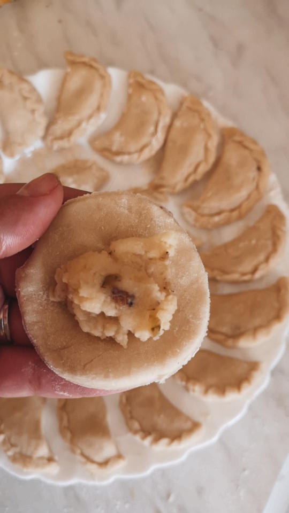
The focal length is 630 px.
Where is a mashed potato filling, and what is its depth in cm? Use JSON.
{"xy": [121, 288], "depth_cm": 23.4}
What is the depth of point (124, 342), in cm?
23.9
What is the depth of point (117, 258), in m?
0.241
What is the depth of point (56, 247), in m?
0.253
